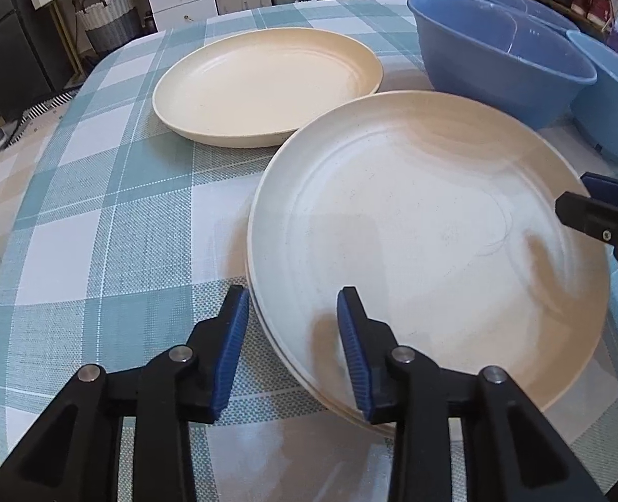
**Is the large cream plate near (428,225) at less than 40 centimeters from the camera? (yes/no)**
yes

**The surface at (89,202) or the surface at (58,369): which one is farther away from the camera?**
surface at (89,202)

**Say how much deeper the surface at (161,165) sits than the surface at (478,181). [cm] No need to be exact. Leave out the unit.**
4

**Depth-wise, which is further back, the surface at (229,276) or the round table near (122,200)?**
round table near (122,200)

